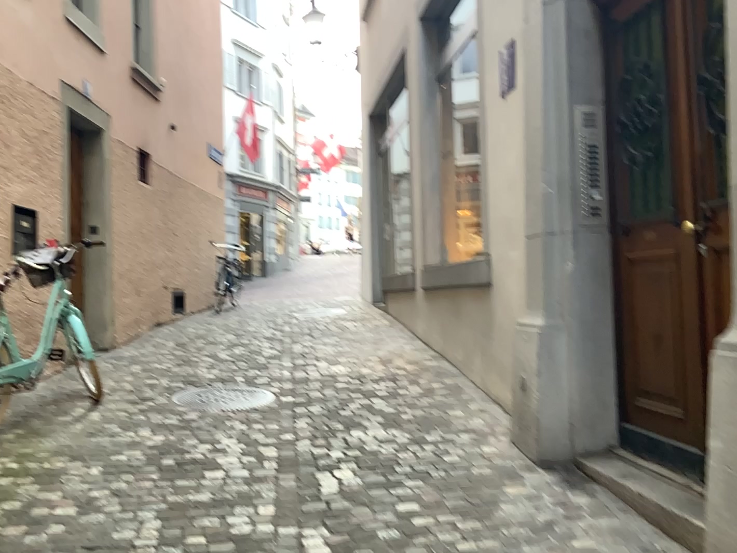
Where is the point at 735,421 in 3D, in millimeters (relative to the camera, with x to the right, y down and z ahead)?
(1053, 416, 2420)

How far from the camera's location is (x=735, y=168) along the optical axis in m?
2.68

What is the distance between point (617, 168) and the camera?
4.07m

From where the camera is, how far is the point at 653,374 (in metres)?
3.87

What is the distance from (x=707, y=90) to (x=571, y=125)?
868mm

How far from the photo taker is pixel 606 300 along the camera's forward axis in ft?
13.6

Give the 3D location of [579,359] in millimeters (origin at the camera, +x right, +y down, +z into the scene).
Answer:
(1027, 402, 4082)

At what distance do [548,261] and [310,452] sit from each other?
5.24 ft

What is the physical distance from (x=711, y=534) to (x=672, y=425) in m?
1.24

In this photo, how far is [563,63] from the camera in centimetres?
417

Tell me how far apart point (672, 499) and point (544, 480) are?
68 centimetres

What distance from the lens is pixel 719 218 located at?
3258 millimetres

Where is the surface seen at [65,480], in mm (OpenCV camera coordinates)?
(-1445, 969, 3947)

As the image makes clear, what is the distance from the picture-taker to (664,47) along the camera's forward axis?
364cm

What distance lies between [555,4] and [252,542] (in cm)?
292

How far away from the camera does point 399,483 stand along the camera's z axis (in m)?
3.89

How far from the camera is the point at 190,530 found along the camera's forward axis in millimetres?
3349
